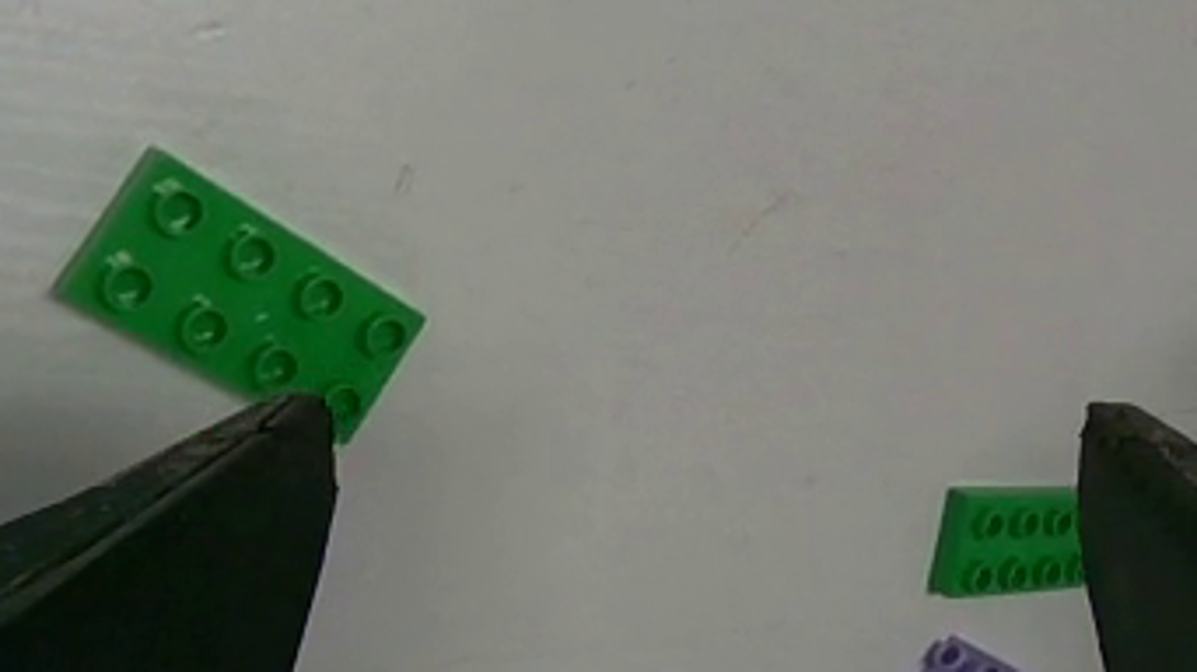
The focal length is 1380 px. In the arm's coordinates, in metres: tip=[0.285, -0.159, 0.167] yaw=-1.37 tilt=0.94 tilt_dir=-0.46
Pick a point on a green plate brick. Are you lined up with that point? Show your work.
Green plate brick: pixel (187, 271)
Going straight down, the gripper lands at: (244, 252)
Error right in the picture ≈ -0.010 m
Error up in the picture ≈ -0.003 m
Picture right, in the arm's axes = (cos(yaw), sin(yaw)) = (cos(-1.37), sin(-1.37)) = (0.199, -0.980)
Picture up, in the arm's axes = (-sin(yaw), cos(yaw)) = (0.980, 0.199)
Move = error right × picture right + error up × picture up = -0.010 × (0.199, -0.980) + (-0.003) × (0.980, 0.199) = (-0.005, 0.009) m
New position = tip + move = (0.285, -0.159) + (-0.005, 0.009) = (0.280, -0.150) m
Distance to move = √((-0.005)² + 0.009²) = 0.010 m
Lined up (within 0.02 m)? 0.010 < 0.02, so yes
